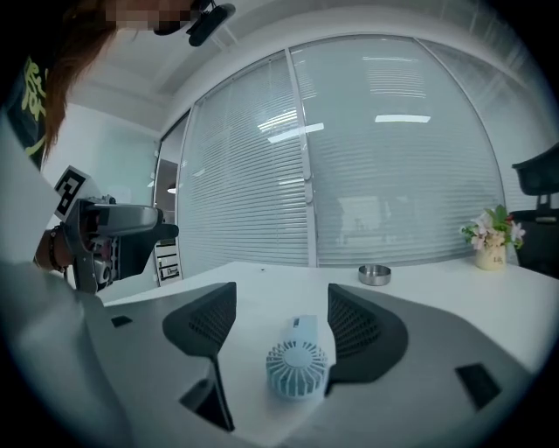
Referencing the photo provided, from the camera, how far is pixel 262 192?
2.067 ft

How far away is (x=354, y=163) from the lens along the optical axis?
46.2cm

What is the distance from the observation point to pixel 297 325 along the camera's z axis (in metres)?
0.176

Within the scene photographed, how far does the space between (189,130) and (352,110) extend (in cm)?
137.3

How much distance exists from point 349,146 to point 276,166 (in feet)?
1.109

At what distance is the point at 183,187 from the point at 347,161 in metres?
1.170

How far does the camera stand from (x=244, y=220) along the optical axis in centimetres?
66.8

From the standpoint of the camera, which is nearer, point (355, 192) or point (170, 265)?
point (355, 192)

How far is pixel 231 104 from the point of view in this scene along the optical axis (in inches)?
30.33

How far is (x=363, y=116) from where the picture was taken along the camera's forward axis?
43.3 centimetres

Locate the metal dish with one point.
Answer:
[374, 276]

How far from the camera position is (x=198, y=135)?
2.984 feet

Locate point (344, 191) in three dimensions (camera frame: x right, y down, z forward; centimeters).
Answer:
(25.1, -11.6, 47.9)

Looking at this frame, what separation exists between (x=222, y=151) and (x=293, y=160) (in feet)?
1.691

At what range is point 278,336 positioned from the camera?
6.92 inches

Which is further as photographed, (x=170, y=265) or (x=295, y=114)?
(x=170, y=265)

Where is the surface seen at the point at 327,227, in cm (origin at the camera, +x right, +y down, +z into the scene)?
(18.8, 2.4, 50.4)

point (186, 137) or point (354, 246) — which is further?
point (186, 137)
